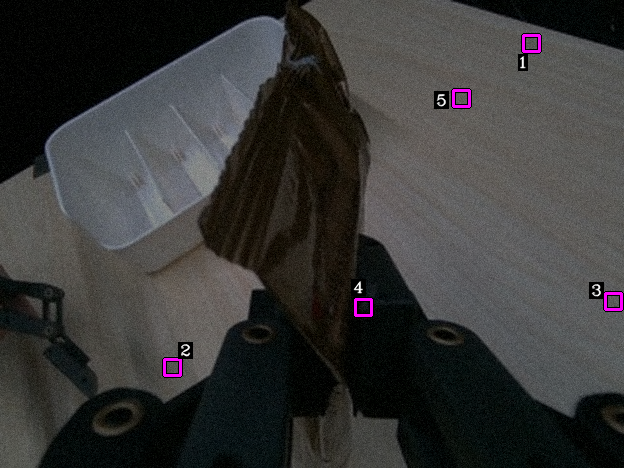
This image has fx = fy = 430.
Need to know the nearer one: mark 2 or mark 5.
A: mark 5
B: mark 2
B
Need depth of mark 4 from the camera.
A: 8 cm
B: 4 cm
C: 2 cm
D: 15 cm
A
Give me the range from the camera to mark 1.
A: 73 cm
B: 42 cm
B
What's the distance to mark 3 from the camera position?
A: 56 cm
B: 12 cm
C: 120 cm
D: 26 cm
D
